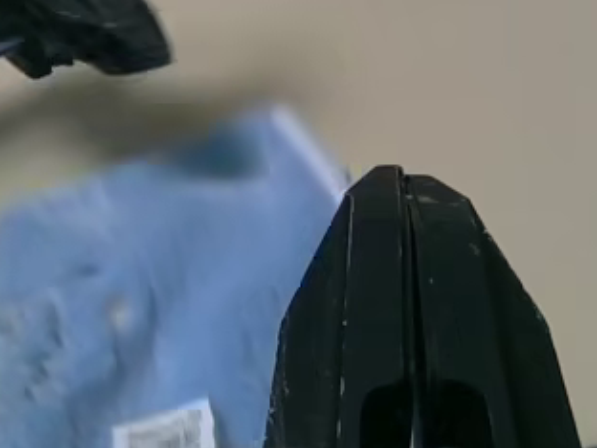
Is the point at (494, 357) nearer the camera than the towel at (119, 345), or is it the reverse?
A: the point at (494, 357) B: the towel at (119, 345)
A: the point at (494, 357)
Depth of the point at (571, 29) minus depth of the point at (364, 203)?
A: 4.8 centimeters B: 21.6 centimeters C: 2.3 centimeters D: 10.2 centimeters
B: 21.6 centimeters
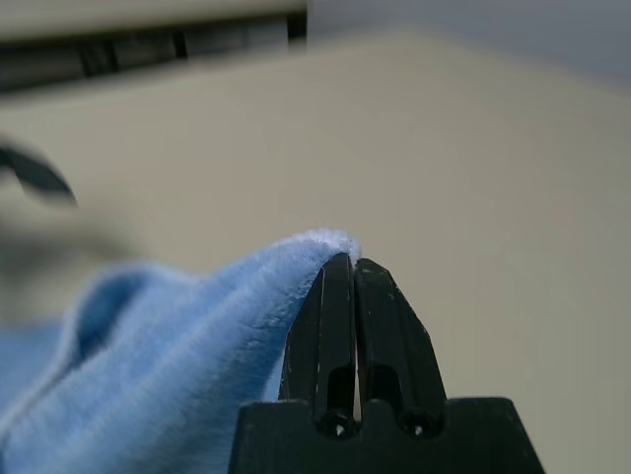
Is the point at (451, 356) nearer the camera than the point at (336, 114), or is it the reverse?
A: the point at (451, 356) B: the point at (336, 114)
A: the point at (451, 356)
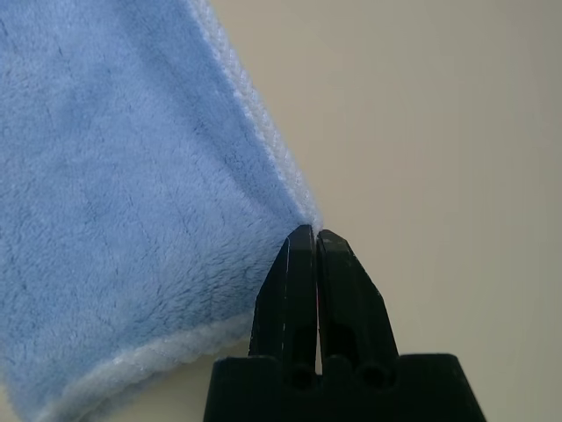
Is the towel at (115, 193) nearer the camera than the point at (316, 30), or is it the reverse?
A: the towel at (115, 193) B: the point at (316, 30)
A: the towel at (115, 193)
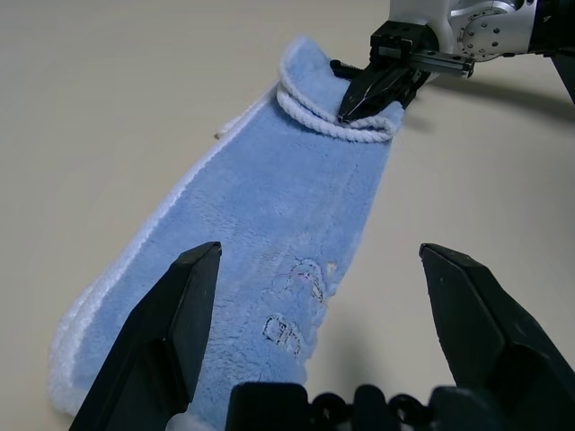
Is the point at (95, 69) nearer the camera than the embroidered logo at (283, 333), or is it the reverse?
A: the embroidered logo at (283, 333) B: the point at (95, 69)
A: the embroidered logo at (283, 333)
